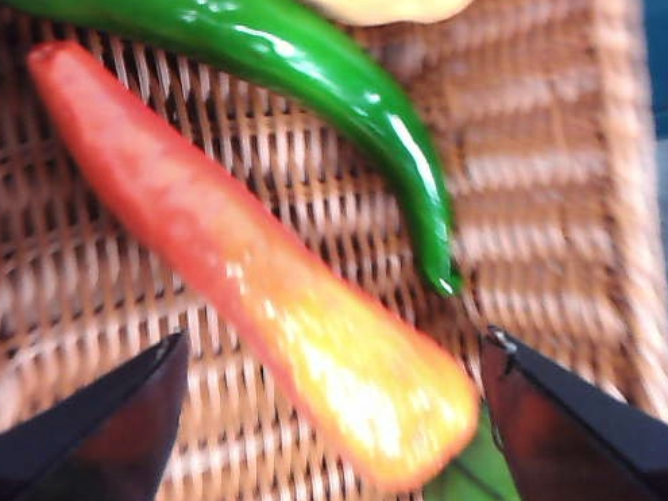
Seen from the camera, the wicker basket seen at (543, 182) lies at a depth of 173 mm.
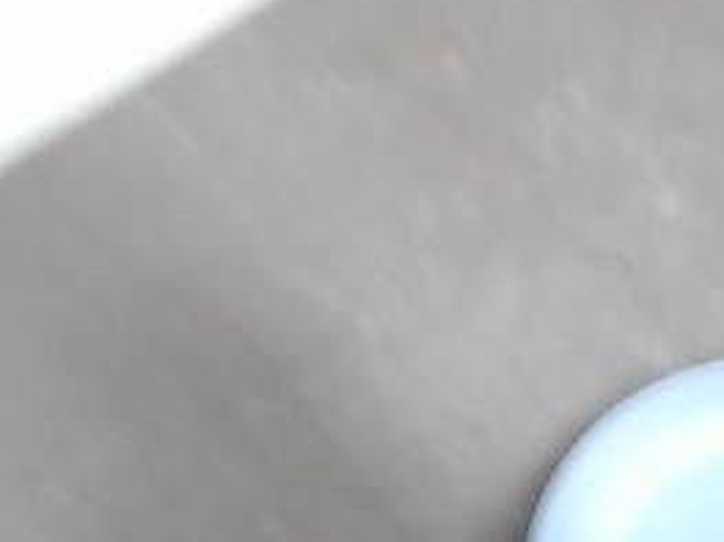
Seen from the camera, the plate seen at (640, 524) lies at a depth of 487 mm.
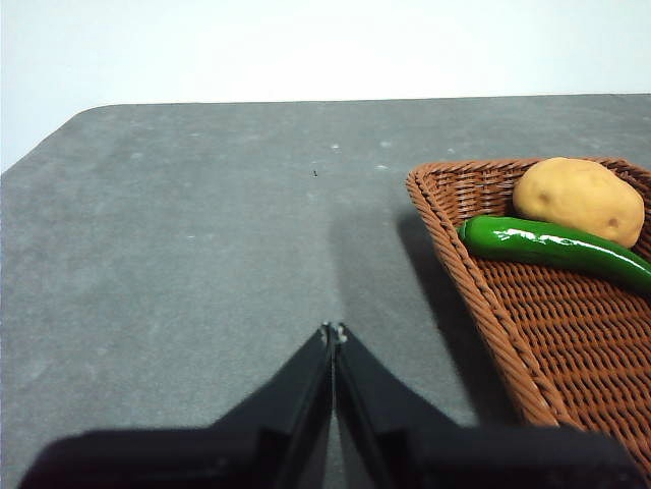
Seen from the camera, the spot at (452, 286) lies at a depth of 338 mm.
